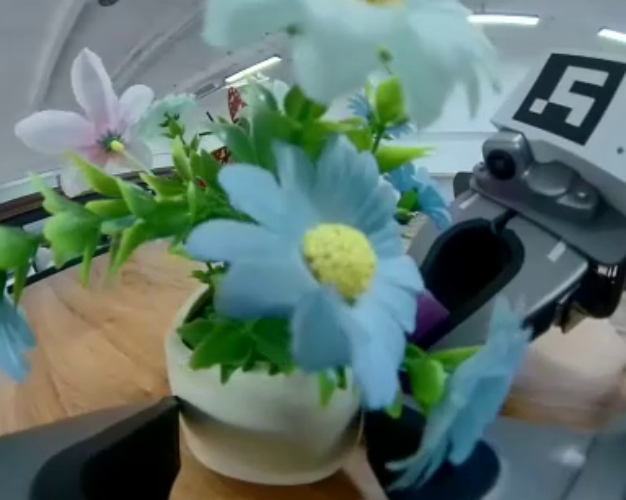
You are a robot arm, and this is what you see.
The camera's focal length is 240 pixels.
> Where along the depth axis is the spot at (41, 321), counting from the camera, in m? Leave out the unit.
0.225
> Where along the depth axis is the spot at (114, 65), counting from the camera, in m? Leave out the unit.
2.793
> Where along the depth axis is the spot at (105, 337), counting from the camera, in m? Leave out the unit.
0.204
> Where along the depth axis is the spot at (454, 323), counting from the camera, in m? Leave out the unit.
0.111
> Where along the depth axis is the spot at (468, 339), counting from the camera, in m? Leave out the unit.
0.104
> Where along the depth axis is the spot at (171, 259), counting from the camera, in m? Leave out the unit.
0.462
